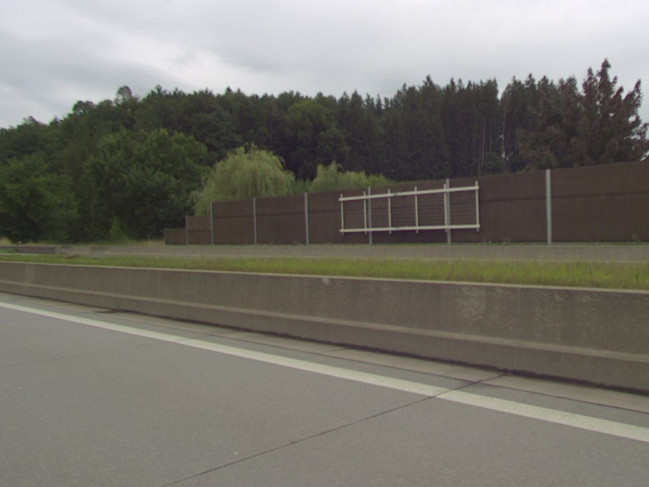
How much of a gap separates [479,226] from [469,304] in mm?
23530

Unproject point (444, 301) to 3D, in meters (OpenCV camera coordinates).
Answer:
(1.50, 0.70, 7.32)

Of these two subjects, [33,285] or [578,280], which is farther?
[33,285]

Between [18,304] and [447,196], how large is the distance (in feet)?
69.3

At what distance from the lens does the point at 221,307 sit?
1110 centimetres

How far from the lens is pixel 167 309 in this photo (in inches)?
493

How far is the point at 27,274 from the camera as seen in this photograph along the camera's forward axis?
19.2m

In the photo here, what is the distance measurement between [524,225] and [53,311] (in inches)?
830

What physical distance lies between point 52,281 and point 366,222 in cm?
2118

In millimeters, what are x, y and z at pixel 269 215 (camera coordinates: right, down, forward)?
(-3837, -1961, 43626)

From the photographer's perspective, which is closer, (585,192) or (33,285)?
(33,285)

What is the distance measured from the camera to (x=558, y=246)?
981 inches

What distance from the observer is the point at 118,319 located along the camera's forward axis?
12434 millimetres

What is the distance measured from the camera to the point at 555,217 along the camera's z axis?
26.7 m

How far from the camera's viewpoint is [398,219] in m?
34.2

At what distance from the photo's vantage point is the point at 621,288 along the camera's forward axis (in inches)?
224

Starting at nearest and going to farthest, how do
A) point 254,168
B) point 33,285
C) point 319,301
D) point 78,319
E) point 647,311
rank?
point 647,311 < point 319,301 < point 78,319 < point 33,285 < point 254,168

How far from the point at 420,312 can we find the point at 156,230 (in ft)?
209

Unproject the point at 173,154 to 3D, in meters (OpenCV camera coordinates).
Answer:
(-17.05, -9.90, 71.14)

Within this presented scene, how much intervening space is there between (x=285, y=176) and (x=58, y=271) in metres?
47.9

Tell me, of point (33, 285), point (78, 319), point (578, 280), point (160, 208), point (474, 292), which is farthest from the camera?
point (160, 208)

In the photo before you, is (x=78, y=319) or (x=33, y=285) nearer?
(x=78, y=319)

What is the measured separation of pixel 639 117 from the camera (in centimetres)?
3099
